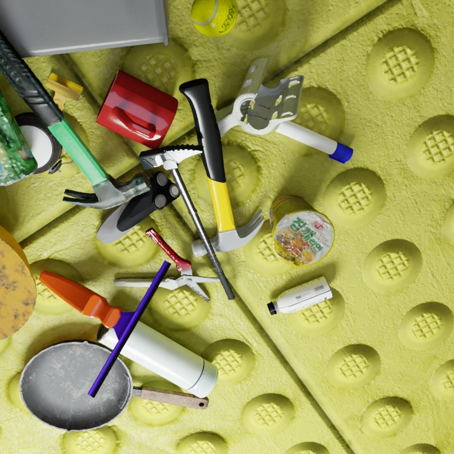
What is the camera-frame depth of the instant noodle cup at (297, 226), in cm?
93.8
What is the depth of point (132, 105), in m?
0.793
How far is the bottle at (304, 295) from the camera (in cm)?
103.7
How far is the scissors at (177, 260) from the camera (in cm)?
99.4
